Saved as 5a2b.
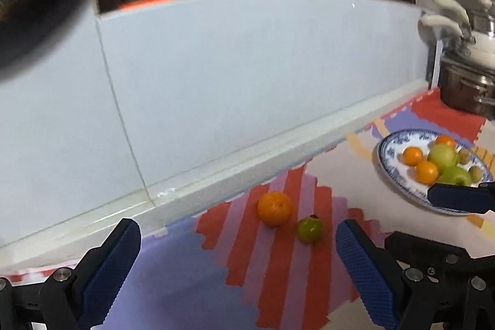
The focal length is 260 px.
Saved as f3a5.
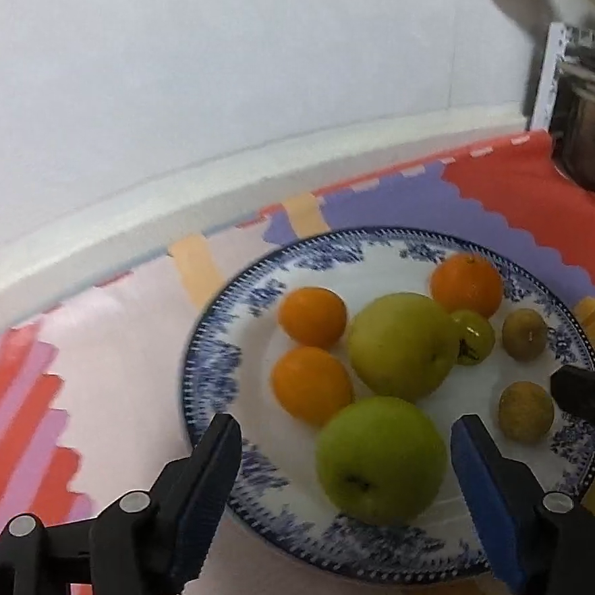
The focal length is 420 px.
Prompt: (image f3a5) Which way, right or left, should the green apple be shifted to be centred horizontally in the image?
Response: Left

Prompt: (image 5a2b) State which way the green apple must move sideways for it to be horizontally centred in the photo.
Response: Left

